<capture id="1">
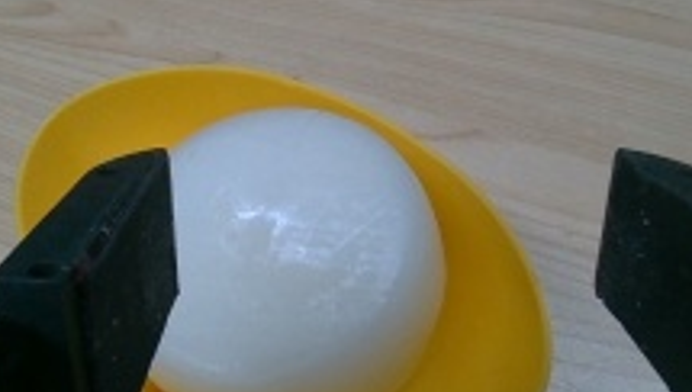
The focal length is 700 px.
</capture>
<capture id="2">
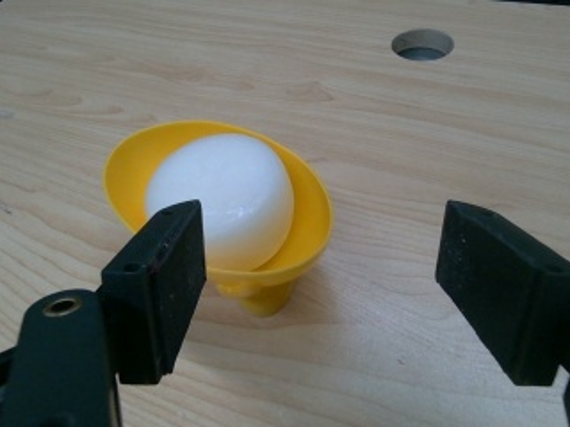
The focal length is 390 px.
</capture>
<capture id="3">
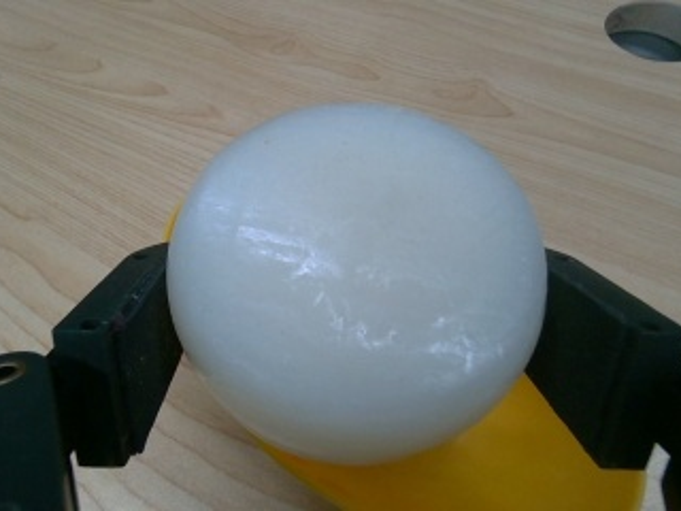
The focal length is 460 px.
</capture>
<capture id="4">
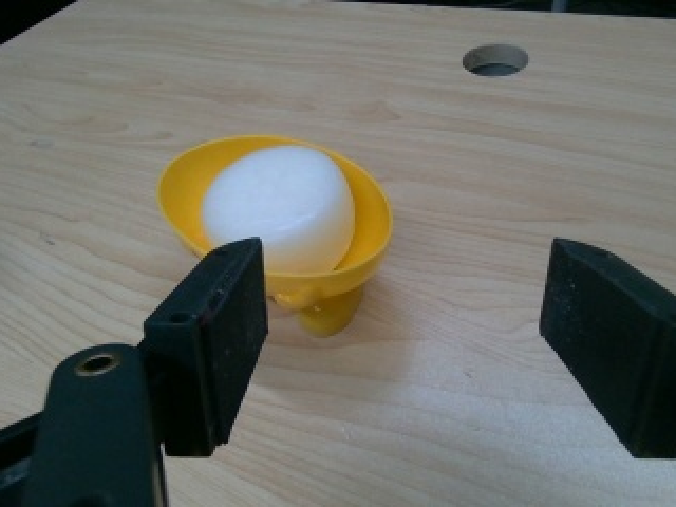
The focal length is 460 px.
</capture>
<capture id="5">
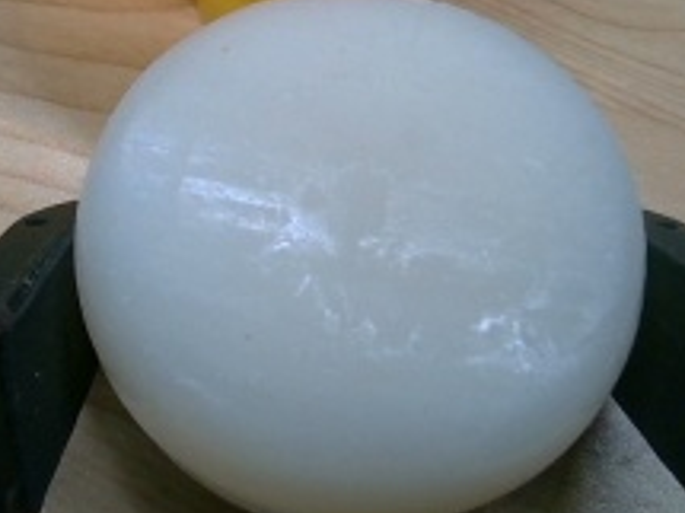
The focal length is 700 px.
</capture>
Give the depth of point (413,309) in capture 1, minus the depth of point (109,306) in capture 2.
2.5 in.
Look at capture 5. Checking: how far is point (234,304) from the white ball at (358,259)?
Around 0.5 in.
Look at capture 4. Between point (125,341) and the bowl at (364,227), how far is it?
Around 5.4 in.
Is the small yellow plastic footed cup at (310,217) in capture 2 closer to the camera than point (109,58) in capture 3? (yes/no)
Yes.
